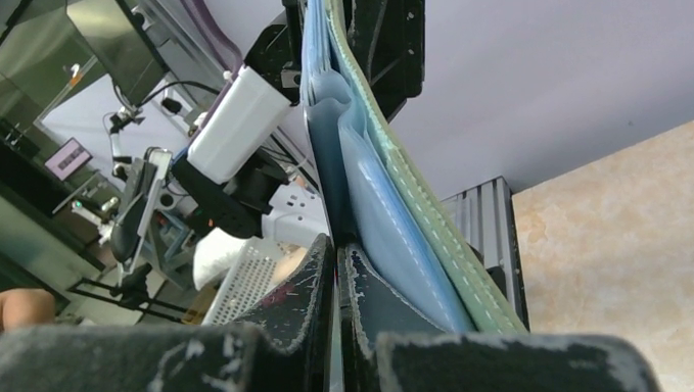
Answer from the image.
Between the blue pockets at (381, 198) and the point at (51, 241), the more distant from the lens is the point at (51, 241).
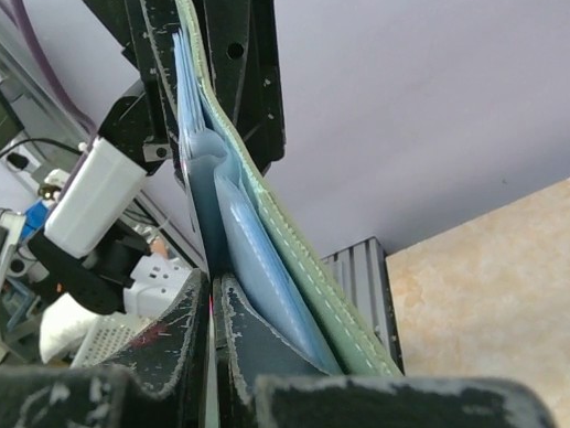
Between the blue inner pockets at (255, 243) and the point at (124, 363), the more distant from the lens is the blue inner pockets at (255, 243).
